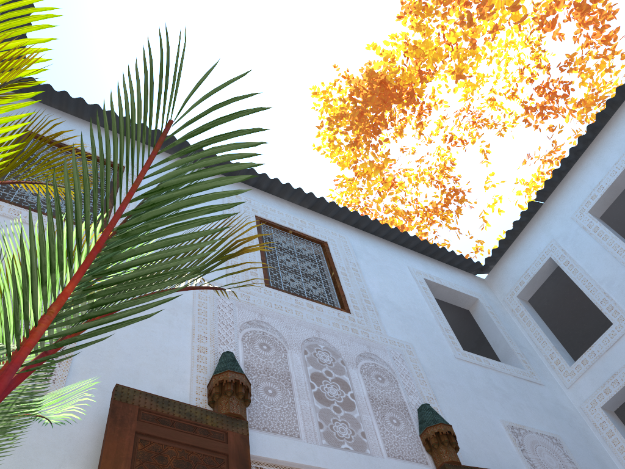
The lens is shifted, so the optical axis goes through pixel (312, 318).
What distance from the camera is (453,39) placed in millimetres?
7921

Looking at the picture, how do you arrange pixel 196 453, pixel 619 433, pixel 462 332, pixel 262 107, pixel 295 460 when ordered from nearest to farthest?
pixel 262 107, pixel 196 453, pixel 295 460, pixel 619 433, pixel 462 332

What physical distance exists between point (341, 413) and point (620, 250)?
2.89 meters

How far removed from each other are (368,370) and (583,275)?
2.40 m

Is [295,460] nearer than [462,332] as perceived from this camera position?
Yes

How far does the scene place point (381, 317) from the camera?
3.83 m

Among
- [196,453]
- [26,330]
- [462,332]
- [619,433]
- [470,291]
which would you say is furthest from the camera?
[462,332]

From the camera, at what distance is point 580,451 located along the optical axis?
12.1ft

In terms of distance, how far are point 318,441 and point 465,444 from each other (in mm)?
1030

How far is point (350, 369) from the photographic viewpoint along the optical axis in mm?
3124

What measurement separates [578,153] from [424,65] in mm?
4452

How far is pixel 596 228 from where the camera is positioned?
448 centimetres

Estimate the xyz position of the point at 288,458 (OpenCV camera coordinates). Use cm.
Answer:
(-11, 61, 234)

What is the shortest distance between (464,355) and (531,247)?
1770 millimetres

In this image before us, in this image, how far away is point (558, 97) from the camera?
9.84 m

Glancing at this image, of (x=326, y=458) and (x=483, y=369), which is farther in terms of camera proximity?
(x=483, y=369)

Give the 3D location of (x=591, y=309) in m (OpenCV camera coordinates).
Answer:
(3.18, -0.10, 6.11)

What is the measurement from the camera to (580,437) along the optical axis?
384cm

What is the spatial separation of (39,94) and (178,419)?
120 inches

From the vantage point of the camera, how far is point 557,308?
6014 mm

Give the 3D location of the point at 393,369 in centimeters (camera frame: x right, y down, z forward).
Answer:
(51, 31, 335)

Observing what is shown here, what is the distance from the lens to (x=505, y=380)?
3989 millimetres

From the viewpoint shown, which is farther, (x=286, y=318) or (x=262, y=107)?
(x=286, y=318)
